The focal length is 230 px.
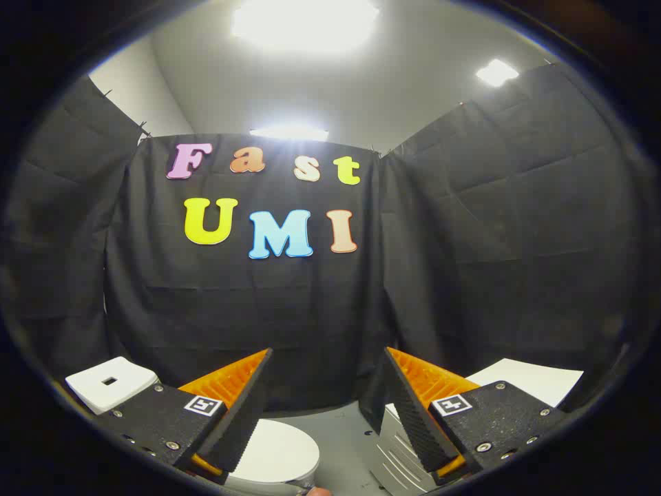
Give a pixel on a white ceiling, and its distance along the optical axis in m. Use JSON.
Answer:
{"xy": [384, 89], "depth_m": 1.780}

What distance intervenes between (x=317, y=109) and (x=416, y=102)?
1155mm

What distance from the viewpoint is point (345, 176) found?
1.526 meters

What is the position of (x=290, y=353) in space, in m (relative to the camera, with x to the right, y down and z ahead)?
(-0.223, 0.664, 1.105)

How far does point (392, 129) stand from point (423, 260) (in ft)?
7.540

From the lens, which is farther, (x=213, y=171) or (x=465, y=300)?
(x=213, y=171)

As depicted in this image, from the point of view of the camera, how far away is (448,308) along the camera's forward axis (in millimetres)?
907

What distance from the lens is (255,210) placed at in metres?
1.258

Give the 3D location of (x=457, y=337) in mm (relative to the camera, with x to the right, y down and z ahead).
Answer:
(565, 450, 816)

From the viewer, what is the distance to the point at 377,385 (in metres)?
1.107

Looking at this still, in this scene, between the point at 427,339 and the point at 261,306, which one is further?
the point at 261,306

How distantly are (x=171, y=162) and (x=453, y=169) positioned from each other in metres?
1.699

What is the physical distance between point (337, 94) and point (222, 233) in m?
2.087

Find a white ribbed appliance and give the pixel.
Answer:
(394, 451)

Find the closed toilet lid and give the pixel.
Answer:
(277, 451)

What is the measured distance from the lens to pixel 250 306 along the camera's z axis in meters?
1.108

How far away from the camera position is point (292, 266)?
1244 mm

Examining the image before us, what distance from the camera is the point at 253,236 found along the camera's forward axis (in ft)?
3.993

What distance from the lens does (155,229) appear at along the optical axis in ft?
3.278

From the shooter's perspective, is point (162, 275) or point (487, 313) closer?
point (487, 313)
